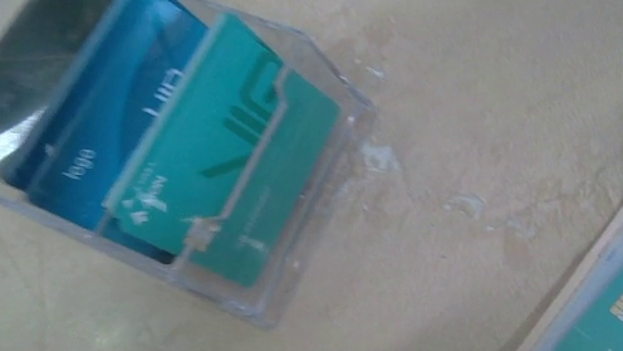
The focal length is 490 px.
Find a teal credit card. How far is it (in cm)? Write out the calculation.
Position in the image: (189, 165)
Opposite edges: (173, 253), (286, 67)
Size in pixels = sqrt((286 - 173)^2 + (253 - 67)^2) = 218 px
True size: about 8.3 cm
Distance = focal length * true size / size in pixels = 490 * 8.3 / 218 = 18.7 cm
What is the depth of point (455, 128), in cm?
20.5
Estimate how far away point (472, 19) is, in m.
0.223
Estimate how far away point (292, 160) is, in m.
0.201
